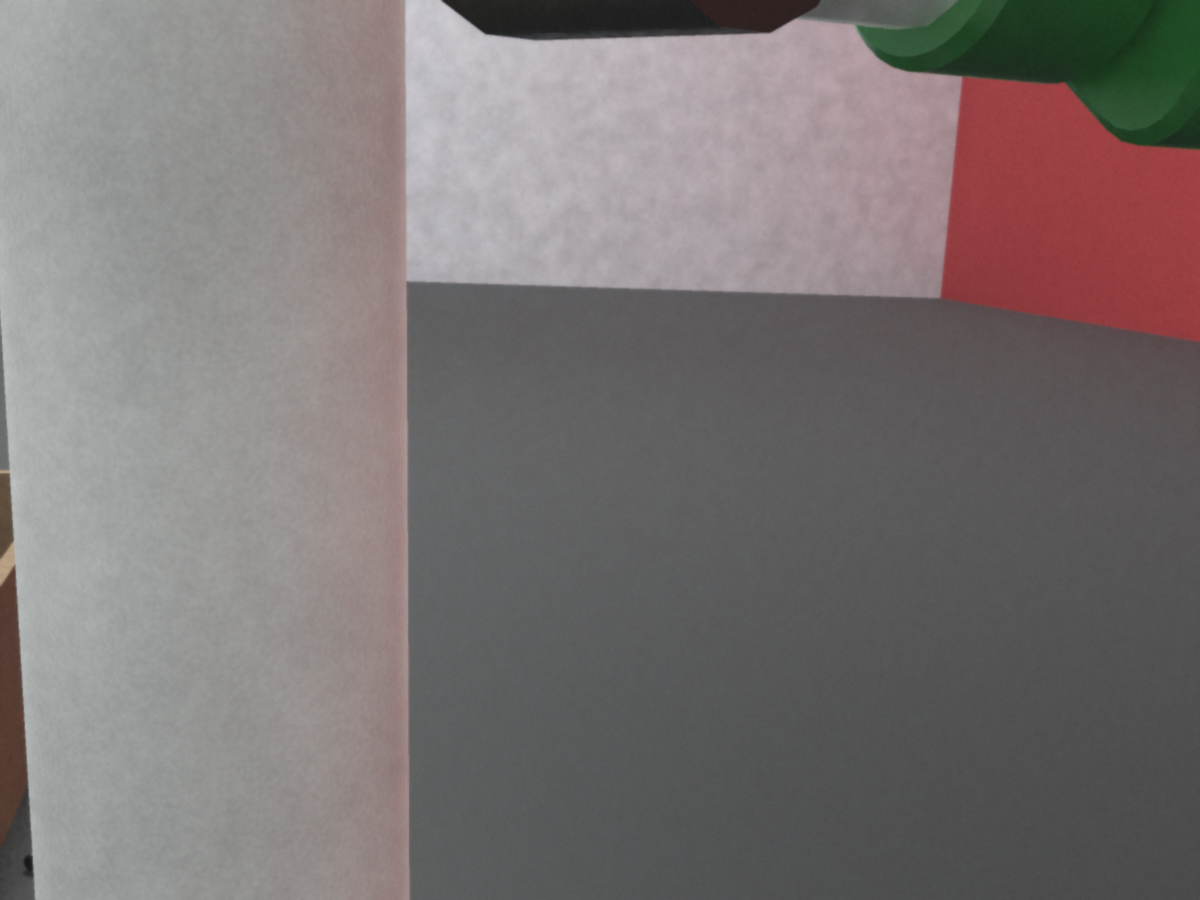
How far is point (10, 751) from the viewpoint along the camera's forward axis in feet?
2.34

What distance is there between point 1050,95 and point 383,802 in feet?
14.41

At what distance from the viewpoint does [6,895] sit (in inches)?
25.66

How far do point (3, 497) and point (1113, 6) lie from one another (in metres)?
0.75

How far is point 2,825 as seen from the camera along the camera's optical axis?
0.70 m

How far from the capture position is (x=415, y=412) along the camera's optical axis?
6.474 feet

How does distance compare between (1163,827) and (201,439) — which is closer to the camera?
(201,439)

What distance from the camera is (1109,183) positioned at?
4.06 metres

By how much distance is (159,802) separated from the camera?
17.5 centimetres

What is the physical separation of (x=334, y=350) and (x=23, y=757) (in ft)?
2.13

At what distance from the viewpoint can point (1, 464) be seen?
1.51 meters

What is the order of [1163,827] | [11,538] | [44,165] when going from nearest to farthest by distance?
[44,165] < [1163,827] < [11,538]

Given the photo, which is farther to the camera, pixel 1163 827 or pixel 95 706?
pixel 1163 827

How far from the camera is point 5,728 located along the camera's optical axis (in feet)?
2.29

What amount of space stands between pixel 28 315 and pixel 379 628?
0.05 metres

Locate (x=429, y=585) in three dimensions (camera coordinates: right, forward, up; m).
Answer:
(-0.128, 1.170, -0.102)

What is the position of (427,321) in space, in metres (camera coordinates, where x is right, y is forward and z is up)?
(-0.345, 3.112, 0.257)

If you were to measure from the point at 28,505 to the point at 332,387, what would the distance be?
0.04m

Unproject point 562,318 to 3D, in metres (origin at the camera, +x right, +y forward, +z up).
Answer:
(-0.081, 3.351, 0.283)

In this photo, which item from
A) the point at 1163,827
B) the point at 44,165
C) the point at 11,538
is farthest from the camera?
the point at 11,538

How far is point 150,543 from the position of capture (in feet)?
0.55
